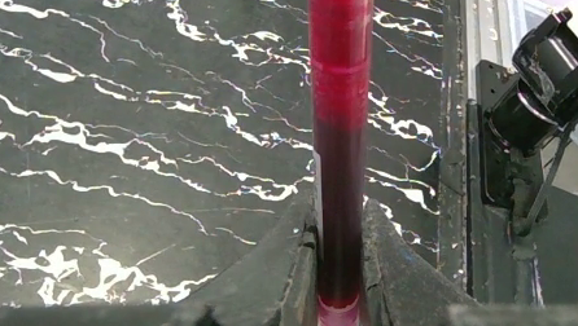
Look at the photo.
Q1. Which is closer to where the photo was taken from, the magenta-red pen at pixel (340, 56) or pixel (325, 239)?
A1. magenta-red pen at pixel (340, 56)

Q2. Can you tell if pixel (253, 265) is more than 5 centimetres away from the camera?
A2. Yes.

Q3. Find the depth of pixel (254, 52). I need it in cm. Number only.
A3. 54.1

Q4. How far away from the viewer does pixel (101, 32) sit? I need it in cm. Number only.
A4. 50.1

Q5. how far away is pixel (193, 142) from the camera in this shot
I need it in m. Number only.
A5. 0.463

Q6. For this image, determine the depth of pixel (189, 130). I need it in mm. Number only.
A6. 470

